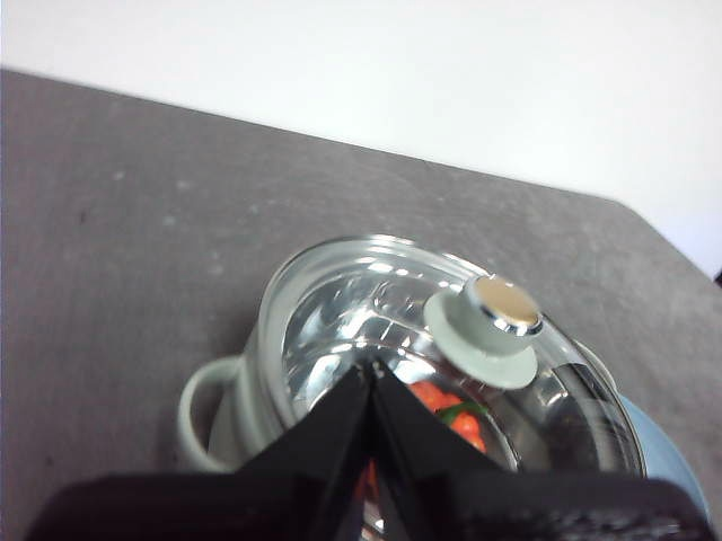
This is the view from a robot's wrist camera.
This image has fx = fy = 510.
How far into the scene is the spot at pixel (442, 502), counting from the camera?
~2.2 inches

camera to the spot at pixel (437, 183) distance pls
~34.4 inches

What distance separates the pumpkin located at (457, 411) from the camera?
~13.6 inches

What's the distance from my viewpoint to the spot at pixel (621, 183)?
~45.7 inches

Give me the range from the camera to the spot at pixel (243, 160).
~26.6 inches

